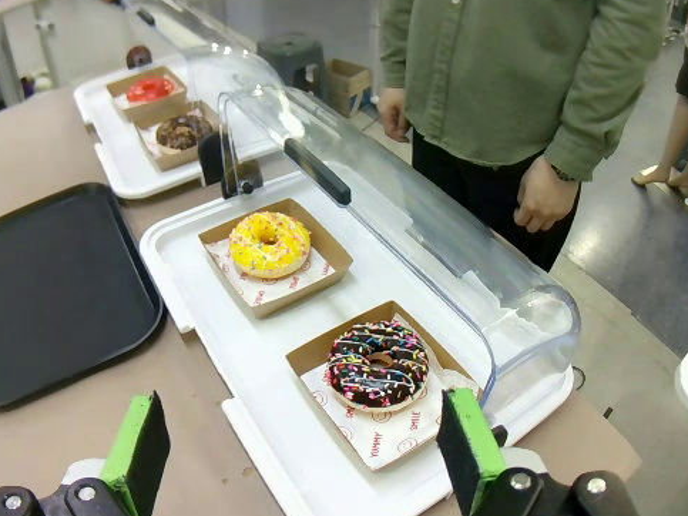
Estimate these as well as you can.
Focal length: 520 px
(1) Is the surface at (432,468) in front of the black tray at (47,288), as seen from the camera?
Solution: yes
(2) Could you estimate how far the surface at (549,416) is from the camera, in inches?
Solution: 17.9
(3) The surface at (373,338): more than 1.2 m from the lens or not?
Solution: no
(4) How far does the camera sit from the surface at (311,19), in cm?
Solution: 251.1
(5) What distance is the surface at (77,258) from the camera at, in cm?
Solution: 61.2
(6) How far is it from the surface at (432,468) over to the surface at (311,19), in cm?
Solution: 254.7
